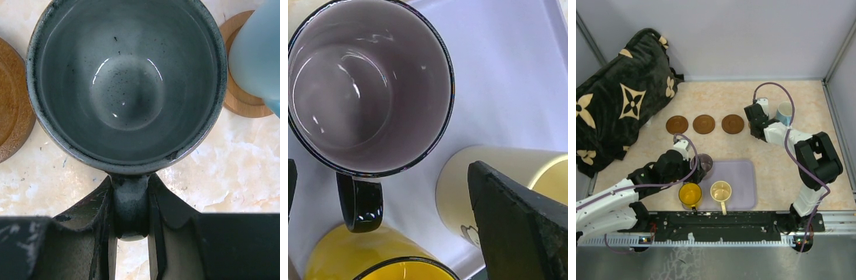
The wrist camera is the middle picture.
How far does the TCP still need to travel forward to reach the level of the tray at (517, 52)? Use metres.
Approx. 0.157 metres.
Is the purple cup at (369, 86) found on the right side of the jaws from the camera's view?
No.
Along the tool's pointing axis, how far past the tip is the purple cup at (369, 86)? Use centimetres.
Approx. 9.4 centimetres.
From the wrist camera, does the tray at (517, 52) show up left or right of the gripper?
Right.
